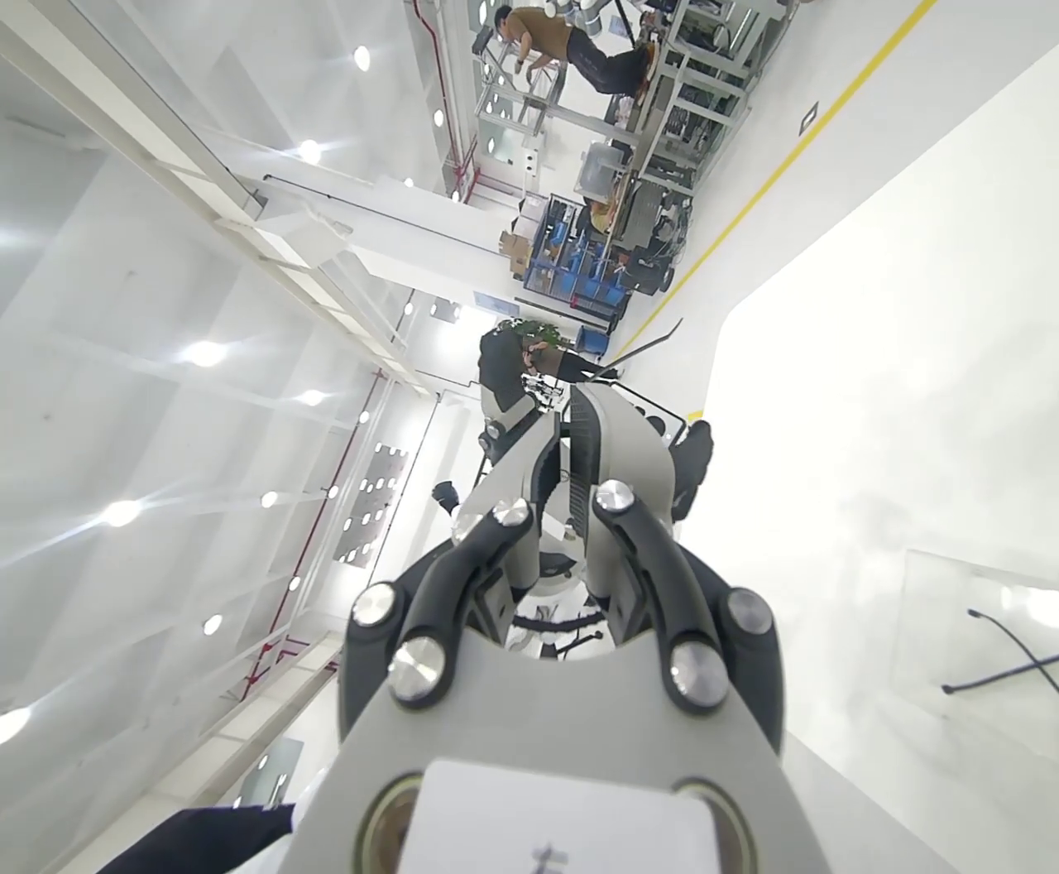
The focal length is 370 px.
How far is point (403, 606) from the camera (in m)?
0.073
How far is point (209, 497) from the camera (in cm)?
389.1
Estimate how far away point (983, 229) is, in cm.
30.7
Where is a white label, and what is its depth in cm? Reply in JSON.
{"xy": [480, 818], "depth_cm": 4.6}
